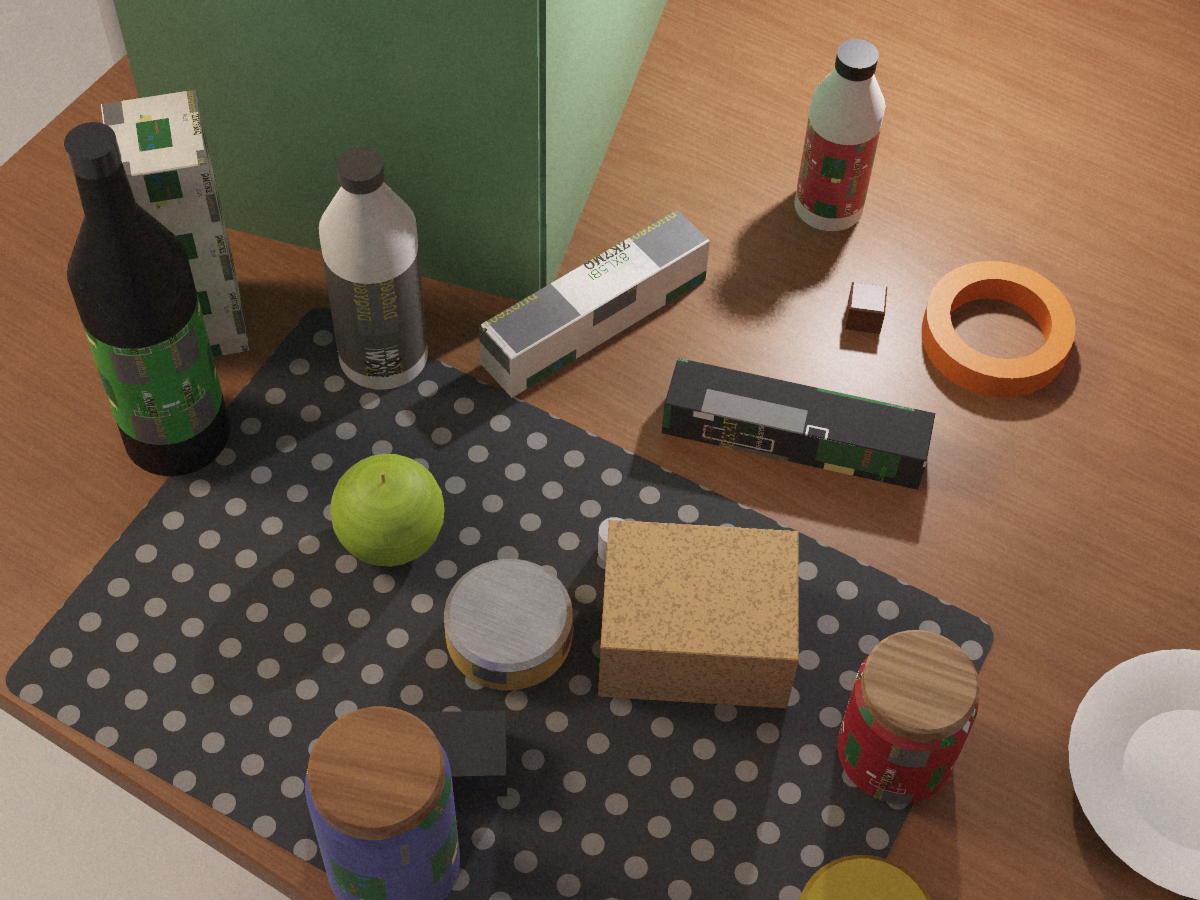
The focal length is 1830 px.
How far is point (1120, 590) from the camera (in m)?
1.263
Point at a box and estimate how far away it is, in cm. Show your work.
Position in the image: (700, 614)
Edges: (603, 608), (798, 620)
Apparent span = sqrt((798 - 603)^2 + (620 - 608)^2) = 195 px
True span: about 12.4 cm
Depth = focal length * true span / apparent span = 1830 * 12.4 / 195 = 116.4 cm
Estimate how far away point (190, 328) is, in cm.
119.1
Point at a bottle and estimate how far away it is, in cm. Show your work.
Position in the image: (142, 317)
Edges: (80, 317), (193, 279)
Apparent span = sqrt((193 - 80)^2 + (317 - 279)^2) = 119 px
True span: about 7.5 cm
Depth = focal length * true span / apparent span = 1830 * 7.5 / 119 = 115.3 cm
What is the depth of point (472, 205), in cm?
131.7
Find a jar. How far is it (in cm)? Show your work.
Position in the image: (383, 807)
Edges: (310, 813), (453, 798)
Apparent span = sqrt((453 - 310)^2 + (813 - 798)^2) = 144 px
True span: about 8.0 cm
Depth = focal length * true span / apparent span = 1830 * 8.0 / 144 = 101.7 cm
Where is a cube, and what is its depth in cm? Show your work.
Position in the image: (866, 307)
Edges: (863, 331), (869, 284)
Apparent span = sqrt((869 - 863)^2 + (331 - 284)^2) = 47 px
True span: about 3.6 cm
Depth = focal length * true span / apparent span = 1830 * 3.6 / 47 = 140.2 cm
